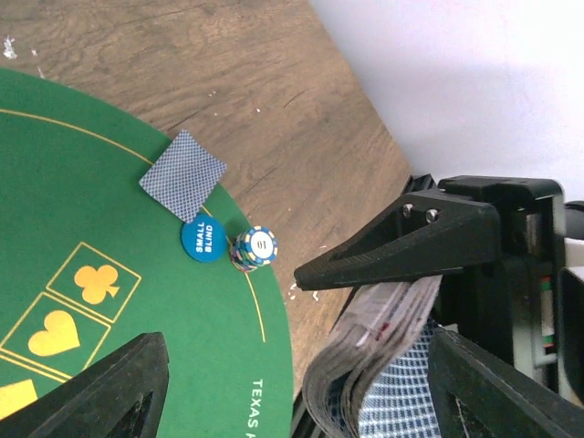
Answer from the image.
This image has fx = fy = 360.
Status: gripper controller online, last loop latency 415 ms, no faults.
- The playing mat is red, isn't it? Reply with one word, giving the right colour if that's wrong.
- Green
- Report the point-to-point distance between pixel 424,86 and the blue small-blind disc near 203,241.
- 52.7 cm
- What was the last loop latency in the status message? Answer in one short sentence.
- The last loop latency was 415 ms.
- What's the camera's distance to the blue small-blind disc near 203,241?
- 35.3 cm
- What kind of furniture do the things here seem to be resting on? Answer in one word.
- Table
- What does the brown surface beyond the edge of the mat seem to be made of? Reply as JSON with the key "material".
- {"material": "wood"}
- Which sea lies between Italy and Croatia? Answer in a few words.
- The Adriatic Sea
